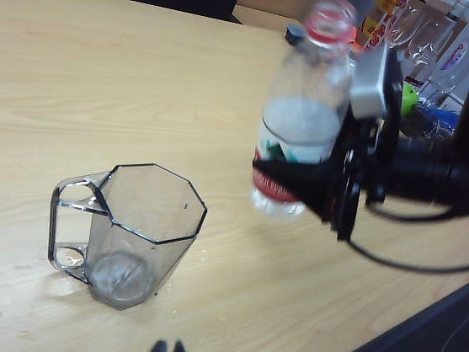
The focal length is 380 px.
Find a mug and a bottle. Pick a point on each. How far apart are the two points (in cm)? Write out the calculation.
Mug: at (147, 210), depth: about 32.3 cm
Bottle: at (434, 34), depth: about 97.3 cm
Difference across the image: about 76.4 cm
Depth difference = 97.3 - 32.3 = 65.0 cm
Total distance = sqrt(difference across the image^2 + depth difference^2) = sqrt(76.4^2 + 65.0^2) = 100.3 cm
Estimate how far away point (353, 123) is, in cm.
34.0
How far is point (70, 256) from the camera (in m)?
0.321
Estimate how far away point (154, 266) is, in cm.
28.0
